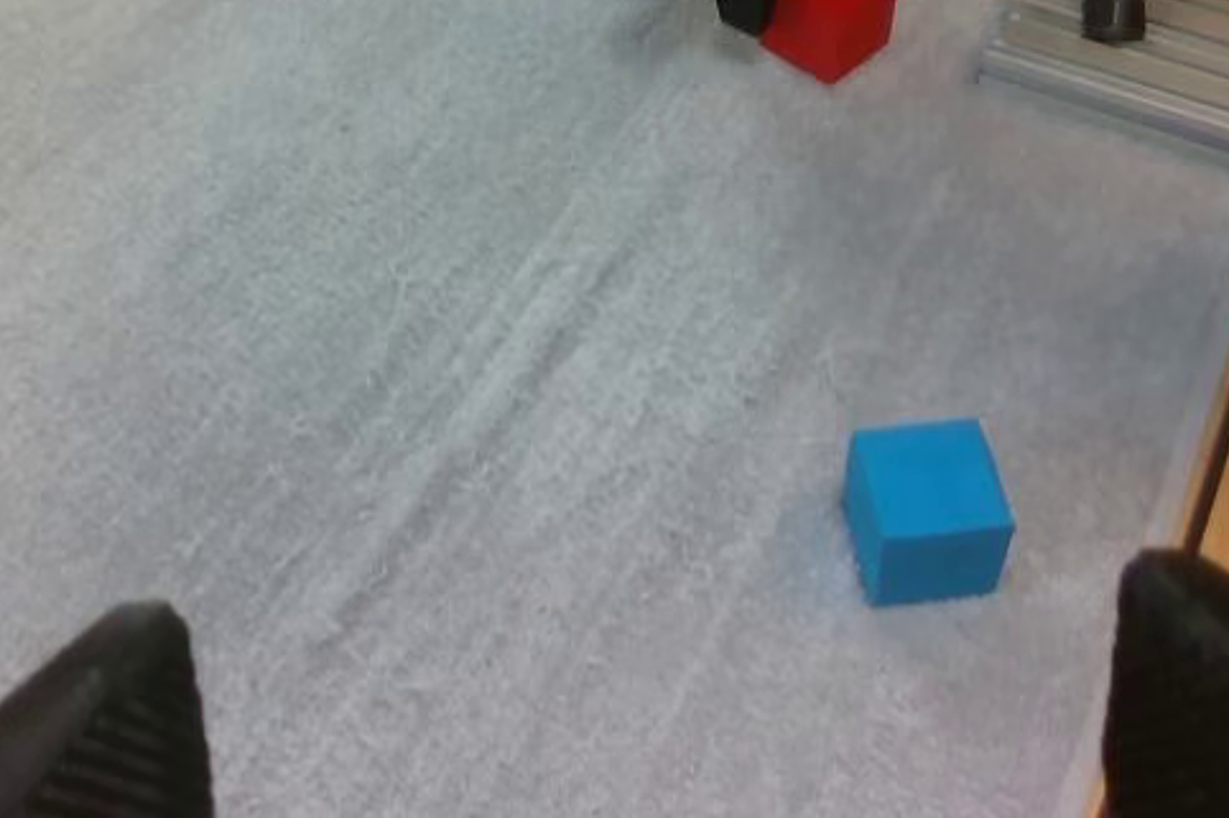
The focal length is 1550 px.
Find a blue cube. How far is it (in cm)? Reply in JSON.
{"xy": [929, 513], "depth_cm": 42.3}
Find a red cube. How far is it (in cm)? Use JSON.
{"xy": [835, 11], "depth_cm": 55.1}
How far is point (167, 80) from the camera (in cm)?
56.7
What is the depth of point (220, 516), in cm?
45.6
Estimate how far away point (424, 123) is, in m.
0.548
